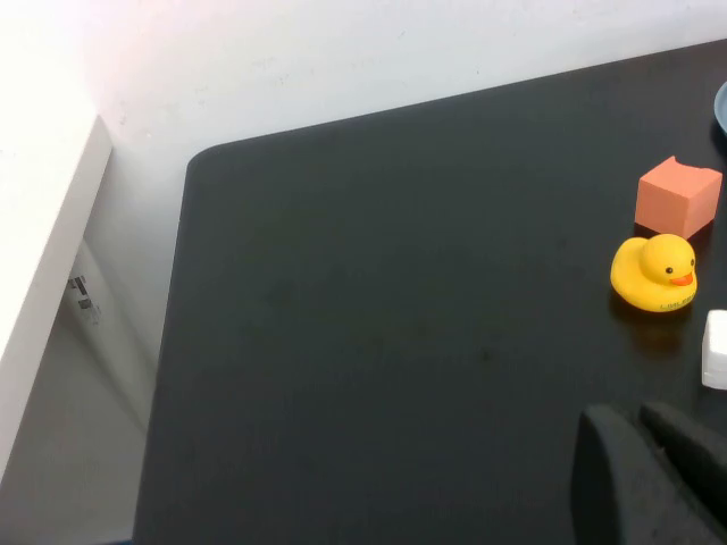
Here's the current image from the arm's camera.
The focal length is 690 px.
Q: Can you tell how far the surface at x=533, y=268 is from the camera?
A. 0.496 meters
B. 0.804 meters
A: A. 0.496 meters
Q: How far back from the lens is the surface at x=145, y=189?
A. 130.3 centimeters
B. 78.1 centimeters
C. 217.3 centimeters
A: B. 78.1 centimeters
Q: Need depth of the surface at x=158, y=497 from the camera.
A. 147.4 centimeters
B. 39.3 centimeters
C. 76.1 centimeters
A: B. 39.3 centimeters
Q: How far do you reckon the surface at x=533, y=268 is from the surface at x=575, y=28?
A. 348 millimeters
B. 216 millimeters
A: A. 348 millimeters
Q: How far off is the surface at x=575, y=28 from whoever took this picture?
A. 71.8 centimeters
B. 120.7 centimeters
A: A. 71.8 centimeters
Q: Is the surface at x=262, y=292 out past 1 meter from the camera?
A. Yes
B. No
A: B. No
